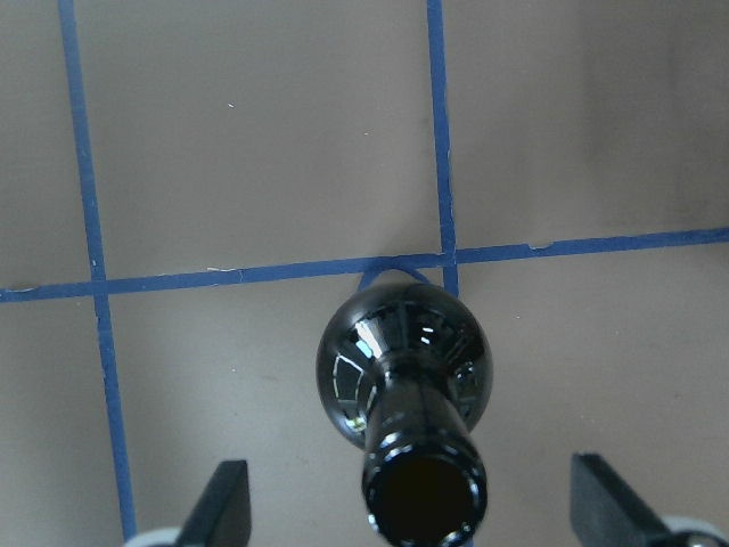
point (707, 409) observed depth: 36.7 cm
farther object (point (88, 466) | point (406, 312)): Point (88, 466)
distance from camera to point (198, 231): 35.8 cm
point (414, 253) distance from lens: 35.9 cm
closest between point (441, 476) and point (709, 260): Point (441, 476)
